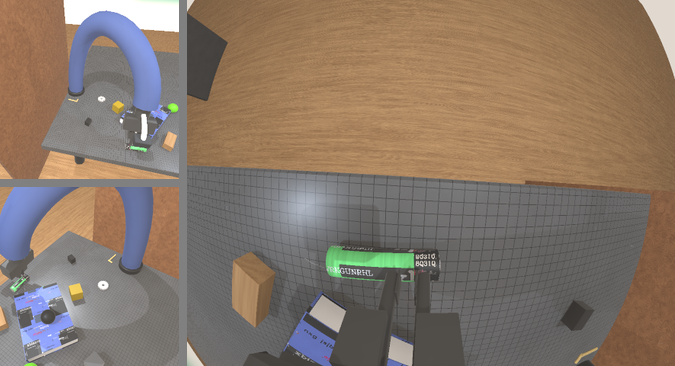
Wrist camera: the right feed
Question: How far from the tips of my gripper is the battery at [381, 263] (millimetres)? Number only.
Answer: 19

